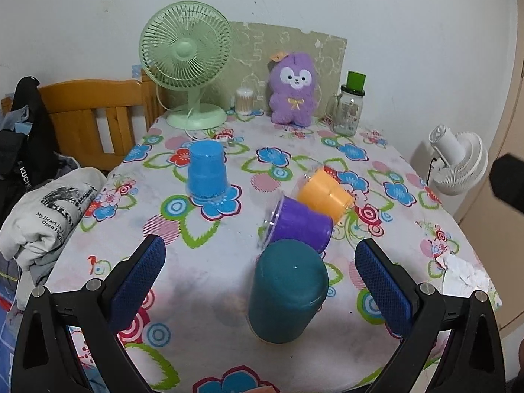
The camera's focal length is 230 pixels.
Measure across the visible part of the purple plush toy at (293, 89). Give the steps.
Actual size ≈ 13.3 cm
Opposite edges: (270, 89), (316, 89)
Size in the image = 316 - 270 = 46 px
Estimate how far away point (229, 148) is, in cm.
50.6
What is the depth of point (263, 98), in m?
0.71
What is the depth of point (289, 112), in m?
0.63
